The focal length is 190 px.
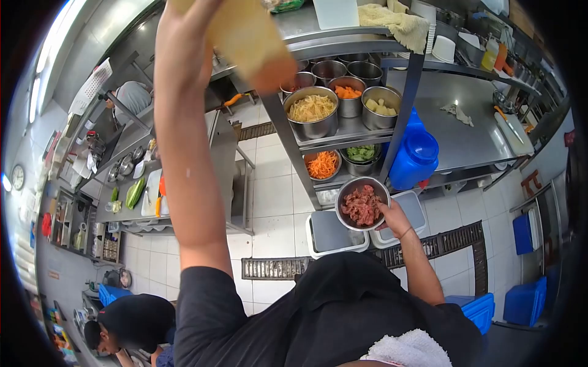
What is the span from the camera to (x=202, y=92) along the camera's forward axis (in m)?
0.174

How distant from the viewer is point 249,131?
2233 mm

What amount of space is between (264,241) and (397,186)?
1.259 meters

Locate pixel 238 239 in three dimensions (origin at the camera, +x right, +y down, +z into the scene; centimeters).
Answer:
(-53.2, 53.2, 175.0)

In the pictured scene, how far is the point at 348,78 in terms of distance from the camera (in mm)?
494

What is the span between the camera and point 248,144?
2.086m

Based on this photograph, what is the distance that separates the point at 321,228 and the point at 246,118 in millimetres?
1977

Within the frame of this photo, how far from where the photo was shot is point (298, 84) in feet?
1.915

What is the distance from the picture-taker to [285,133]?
1.488 feet

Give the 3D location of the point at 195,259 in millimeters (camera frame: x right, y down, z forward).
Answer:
(-155, 118, 254)

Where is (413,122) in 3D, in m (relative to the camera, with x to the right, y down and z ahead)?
(0.416, -0.217, 0.527)

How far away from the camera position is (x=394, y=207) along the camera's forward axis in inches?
19.34

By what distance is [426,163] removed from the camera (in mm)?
506

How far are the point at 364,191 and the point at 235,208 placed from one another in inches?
48.22

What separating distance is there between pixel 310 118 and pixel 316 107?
1.61 inches

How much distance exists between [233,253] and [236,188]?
62.0 cm

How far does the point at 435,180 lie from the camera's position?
1.020 metres

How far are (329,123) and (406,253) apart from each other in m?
0.420
